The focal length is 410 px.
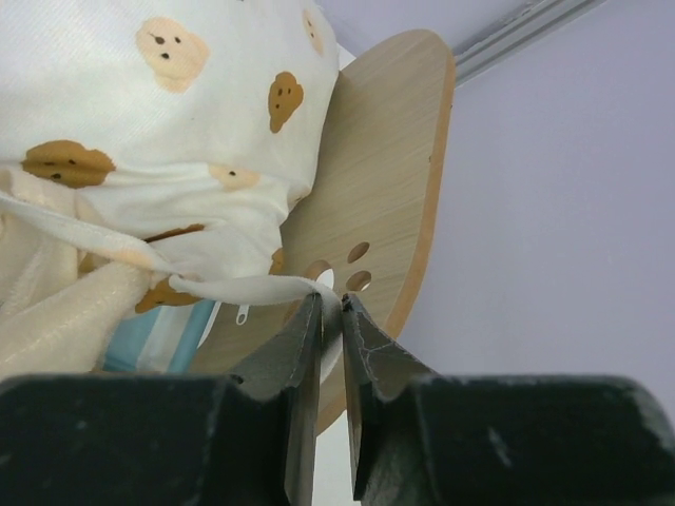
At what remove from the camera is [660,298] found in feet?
1.283

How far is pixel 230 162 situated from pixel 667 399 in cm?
42.3

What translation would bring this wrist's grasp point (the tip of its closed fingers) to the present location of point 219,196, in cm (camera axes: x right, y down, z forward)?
(-6.3, -4.9, 7.9)

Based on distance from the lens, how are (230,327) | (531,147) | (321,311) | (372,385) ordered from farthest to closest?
(531,147) > (230,327) > (321,311) > (372,385)

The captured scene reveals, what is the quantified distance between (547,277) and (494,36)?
1.245 ft

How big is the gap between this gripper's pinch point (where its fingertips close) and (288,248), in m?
0.167

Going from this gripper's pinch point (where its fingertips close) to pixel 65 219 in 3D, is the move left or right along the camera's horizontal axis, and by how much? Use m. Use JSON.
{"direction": "left", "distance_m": 0.108}

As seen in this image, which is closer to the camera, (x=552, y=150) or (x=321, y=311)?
(x=321, y=311)

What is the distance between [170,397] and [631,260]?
1.629 feet

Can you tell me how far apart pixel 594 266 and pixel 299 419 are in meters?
0.465

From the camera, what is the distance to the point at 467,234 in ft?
1.879

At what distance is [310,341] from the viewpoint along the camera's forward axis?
10.1 cm

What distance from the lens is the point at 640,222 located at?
42.0cm

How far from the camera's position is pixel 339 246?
26.7cm

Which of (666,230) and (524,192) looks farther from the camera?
(524,192)

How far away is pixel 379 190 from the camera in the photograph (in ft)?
0.873

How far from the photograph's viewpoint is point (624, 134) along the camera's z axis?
45.6 centimetres

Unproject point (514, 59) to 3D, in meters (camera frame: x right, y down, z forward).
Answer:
(0.259, -0.286, 0.598)

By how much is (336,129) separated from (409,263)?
0.660 feet

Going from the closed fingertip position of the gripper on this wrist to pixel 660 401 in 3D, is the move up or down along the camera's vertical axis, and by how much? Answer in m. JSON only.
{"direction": "down", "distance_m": 0.116}

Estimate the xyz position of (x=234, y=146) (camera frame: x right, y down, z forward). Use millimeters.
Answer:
(-60, -63, 238)

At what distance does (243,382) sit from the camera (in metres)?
0.073

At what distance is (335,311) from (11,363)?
0.122 meters

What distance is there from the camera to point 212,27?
224 millimetres

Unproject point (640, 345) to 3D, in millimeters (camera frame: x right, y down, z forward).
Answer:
(292, 87, 392)

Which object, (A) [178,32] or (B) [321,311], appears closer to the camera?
(B) [321,311]

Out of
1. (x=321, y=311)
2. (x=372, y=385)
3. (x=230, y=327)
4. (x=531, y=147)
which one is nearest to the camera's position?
(x=372, y=385)
